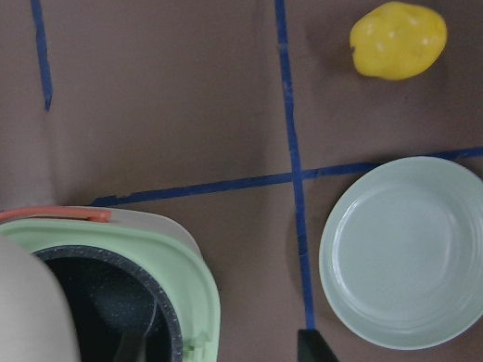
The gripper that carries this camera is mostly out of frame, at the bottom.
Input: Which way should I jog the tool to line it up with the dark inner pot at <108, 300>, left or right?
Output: left
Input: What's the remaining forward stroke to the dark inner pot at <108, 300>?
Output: 0.188 m
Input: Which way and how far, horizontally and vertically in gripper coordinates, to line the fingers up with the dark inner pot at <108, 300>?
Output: 0.079 m left / 0.044 m down
